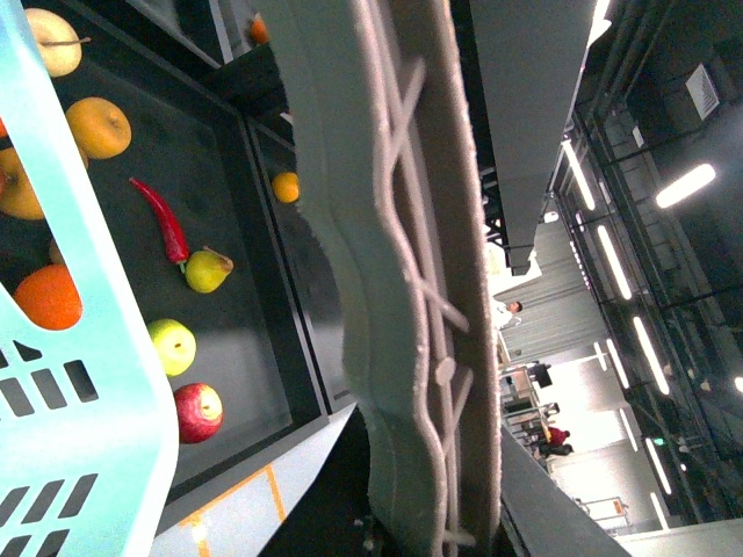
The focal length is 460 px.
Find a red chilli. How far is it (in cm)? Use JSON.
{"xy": [177, 248], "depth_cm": 72.8}
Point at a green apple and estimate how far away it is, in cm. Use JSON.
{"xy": [174, 341], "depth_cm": 60.7}
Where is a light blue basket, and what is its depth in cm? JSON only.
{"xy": [88, 426], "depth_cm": 23.0}
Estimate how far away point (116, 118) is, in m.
0.625
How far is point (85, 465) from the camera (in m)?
0.221
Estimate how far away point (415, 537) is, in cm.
6.4
